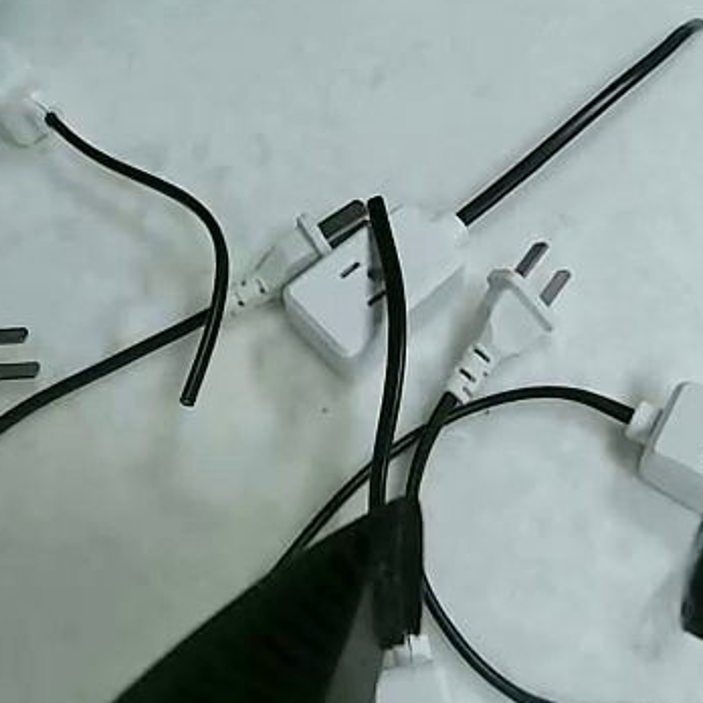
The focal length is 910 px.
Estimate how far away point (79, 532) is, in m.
0.25
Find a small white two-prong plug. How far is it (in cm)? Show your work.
Position in the image: (518, 316)
Opposite edges: (483, 301), (525, 350)
Span in pixels = √((525 − 483)² + (350 − 301)²) = 65 px
Real span ≈ 1.8 cm
Distance from the camera = focal length × real span ÷ span in pixels = 910 × 1.8 ÷ 65 = 25.2 cm
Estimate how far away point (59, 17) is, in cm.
31.4
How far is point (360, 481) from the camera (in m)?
0.25
